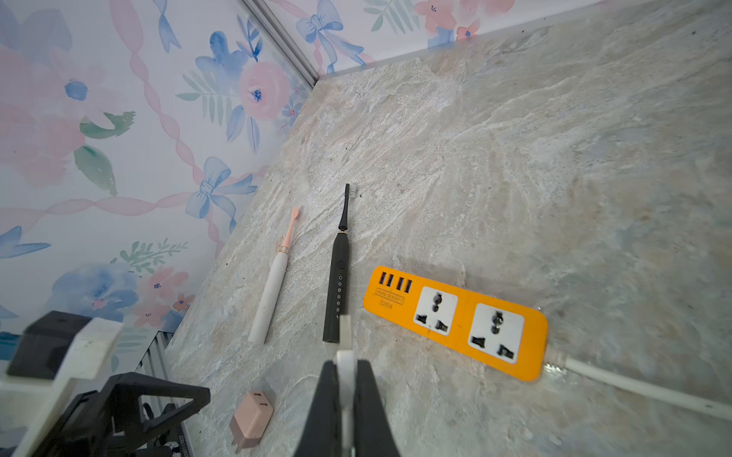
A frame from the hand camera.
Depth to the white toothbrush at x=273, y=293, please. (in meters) ~0.402m
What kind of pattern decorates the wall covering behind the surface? Pastel flowers, ribbons and bows
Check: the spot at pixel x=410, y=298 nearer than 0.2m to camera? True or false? false
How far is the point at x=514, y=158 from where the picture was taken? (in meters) ~0.280m
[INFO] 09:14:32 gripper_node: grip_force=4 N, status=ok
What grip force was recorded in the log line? The recorded grip force was 4 N.
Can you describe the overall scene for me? Several small household items, including two toothbrushes, a power strip and a pink plug-in adapter, lie on a stone-look surface. A decorated backdrop rises behind the surface, and parts of a black gripper reach in from the lower edge and the left.
